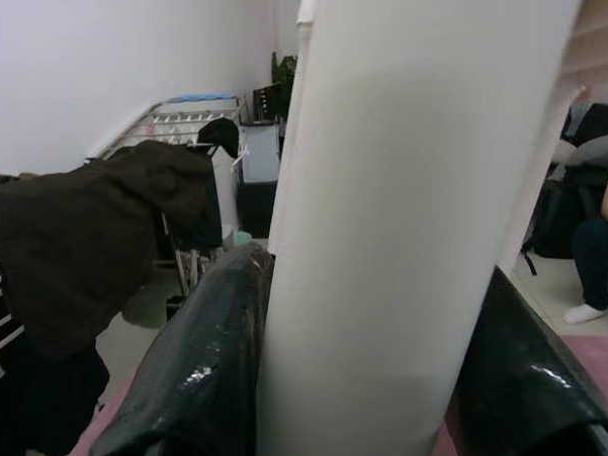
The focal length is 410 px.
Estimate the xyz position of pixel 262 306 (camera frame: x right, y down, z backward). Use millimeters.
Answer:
(-7, 13, -68)

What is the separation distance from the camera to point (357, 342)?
0.193 feet

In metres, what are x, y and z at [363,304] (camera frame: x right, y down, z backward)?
(0.008, 0.011, -0.057)

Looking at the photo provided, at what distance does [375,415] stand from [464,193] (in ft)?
0.115

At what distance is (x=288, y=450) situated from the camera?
0.066 meters

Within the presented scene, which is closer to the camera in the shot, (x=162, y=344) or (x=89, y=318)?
(x=162, y=344)

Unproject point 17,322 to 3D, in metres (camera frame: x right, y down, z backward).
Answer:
(-0.390, 0.128, -0.562)

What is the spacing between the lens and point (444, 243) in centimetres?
5.6

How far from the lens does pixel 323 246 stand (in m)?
0.059

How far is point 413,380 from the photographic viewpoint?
60mm

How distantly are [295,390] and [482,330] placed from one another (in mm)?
30

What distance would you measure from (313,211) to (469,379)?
0.111 ft

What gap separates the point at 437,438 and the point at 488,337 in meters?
0.021

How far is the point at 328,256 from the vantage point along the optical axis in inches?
2.30

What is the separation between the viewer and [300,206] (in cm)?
6.1

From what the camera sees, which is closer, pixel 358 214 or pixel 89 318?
pixel 358 214

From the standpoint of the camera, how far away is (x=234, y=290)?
6.6cm

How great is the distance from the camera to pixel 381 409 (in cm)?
6.1

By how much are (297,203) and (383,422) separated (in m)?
0.035

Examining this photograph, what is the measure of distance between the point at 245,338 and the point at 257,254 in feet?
0.070
